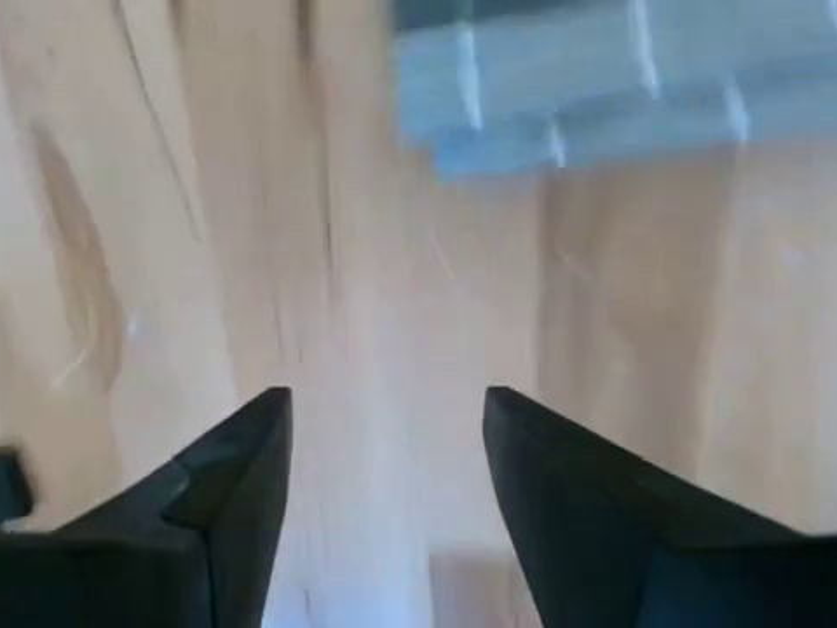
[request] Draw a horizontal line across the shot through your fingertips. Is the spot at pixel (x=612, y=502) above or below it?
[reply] below
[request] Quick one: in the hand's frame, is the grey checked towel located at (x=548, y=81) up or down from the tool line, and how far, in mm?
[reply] up: 61 mm
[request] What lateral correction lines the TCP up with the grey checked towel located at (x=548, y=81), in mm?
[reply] right: 37 mm
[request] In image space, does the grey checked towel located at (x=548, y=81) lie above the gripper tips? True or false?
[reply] true
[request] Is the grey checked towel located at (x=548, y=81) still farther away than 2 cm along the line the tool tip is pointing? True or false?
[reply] true
